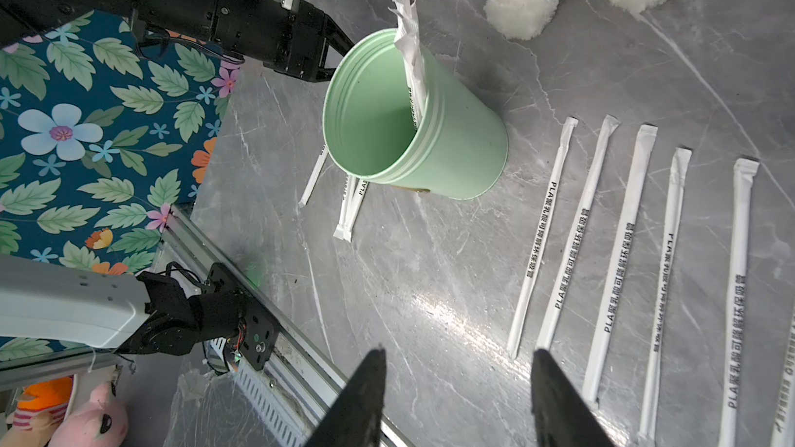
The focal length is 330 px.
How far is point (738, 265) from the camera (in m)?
0.25
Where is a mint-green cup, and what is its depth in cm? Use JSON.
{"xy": [450, 157], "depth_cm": 25.9}
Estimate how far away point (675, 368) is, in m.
0.26
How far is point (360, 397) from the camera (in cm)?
7.8
